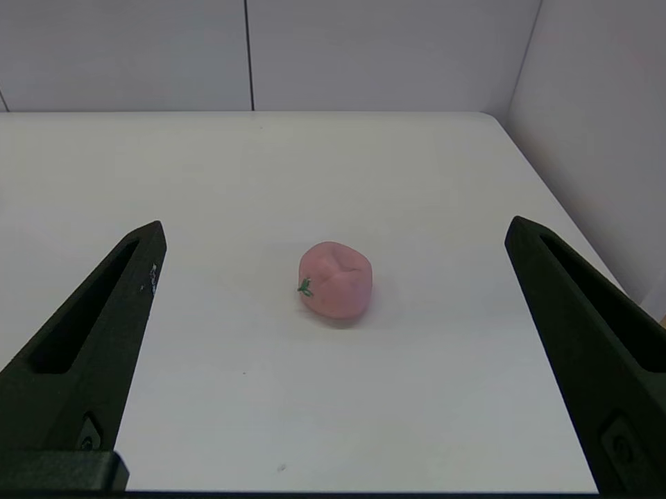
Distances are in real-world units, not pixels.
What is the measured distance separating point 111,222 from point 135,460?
10.04 inches

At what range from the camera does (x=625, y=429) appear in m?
0.081

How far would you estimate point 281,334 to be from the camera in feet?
1.058

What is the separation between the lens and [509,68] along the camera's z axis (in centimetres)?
63.8

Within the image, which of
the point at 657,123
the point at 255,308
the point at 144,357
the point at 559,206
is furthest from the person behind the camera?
the point at 559,206

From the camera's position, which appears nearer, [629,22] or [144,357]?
[144,357]

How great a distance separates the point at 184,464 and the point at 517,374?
21.7 centimetres

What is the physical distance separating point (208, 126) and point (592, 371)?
60.2cm

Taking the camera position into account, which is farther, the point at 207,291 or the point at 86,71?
the point at 86,71

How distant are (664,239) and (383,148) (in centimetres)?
29.8

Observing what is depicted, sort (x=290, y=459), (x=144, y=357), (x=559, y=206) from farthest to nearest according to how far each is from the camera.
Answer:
1. (x=559, y=206)
2. (x=144, y=357)
3. (x=290, y=459)

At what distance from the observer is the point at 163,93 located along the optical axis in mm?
633

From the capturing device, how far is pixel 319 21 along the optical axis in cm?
58.5

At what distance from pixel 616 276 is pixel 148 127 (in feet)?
1.907

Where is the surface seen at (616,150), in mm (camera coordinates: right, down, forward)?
(266, -94, 447)

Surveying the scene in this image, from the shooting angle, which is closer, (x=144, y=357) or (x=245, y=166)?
(x=144, y=357)

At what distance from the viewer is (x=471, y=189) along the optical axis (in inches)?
19.47

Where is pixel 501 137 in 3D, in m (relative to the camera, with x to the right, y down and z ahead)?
(0.216, -0.146, 0.603)

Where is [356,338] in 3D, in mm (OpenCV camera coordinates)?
(16, 64, 323)

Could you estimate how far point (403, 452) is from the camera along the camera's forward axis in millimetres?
258

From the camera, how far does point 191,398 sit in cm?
27.7

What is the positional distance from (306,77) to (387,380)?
0.474 m

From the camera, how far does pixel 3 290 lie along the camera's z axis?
343 millimetres
